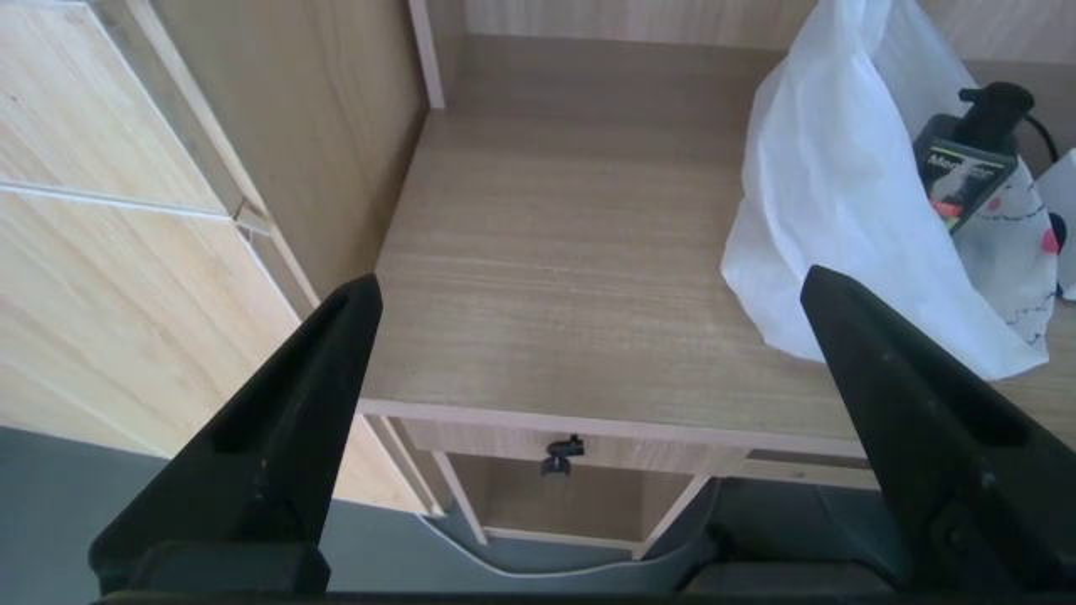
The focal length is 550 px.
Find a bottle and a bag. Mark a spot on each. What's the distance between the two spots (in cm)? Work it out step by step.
Bottle: pixel (965, 145), depth ≈ 38.2 cm
Bag: pixel (834, 212), depth ≈ 35.4 cm
Difference across the image ≈ 12.4 cm
Depth difference = 38.2 - 35.4 = 2.8 cm
Distance = √(difference across the image² + depth difference²) = √(12.4² + 2.8²) = 12.7 cm
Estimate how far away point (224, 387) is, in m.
0.574
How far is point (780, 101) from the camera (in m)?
0.407
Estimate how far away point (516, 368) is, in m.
0.392
